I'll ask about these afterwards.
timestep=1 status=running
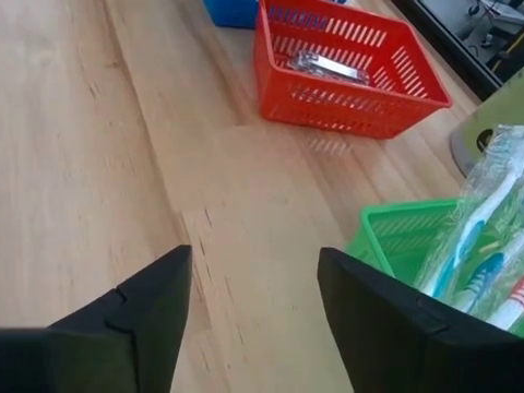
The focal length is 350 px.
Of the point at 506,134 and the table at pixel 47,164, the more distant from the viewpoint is the point at 506,134.
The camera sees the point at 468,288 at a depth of 21.6 cm.
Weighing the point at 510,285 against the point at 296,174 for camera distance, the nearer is the point at 510,285.
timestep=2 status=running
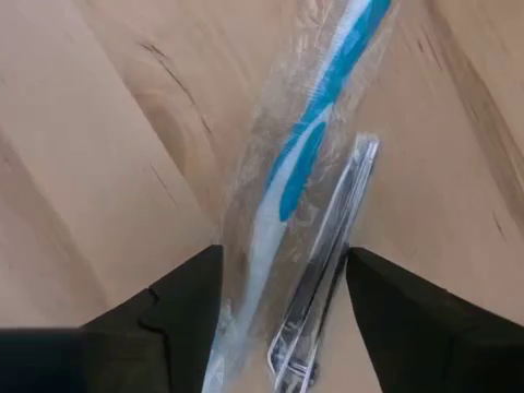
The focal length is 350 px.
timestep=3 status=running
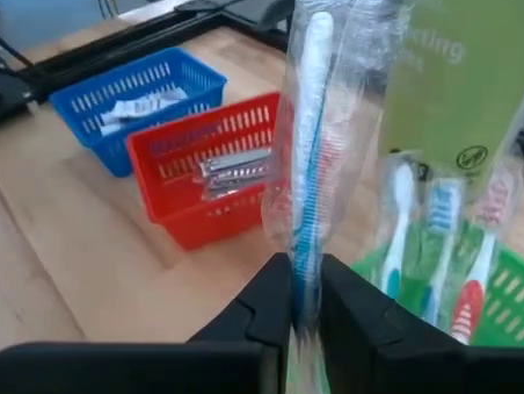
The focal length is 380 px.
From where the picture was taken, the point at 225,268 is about 29.9 cm away.
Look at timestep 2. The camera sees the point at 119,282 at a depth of 11.7 cm.
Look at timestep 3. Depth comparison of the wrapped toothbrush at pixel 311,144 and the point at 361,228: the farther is the point at 361,228.
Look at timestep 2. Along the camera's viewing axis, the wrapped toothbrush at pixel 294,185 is 10.8 cm out.
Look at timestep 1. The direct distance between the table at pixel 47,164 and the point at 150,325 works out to 18.7 cm.
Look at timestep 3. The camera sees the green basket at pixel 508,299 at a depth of 22.8 cm.
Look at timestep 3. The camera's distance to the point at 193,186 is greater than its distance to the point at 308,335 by 26.1 cm.
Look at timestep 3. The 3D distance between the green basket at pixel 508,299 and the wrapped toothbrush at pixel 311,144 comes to 20.1 cm.
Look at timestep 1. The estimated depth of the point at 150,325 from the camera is 6.5 cm.
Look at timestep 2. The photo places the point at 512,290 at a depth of 11.8 cm.
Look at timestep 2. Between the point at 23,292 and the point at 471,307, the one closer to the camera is the point at 471,307.
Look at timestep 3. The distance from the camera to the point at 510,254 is 22.0 cm.
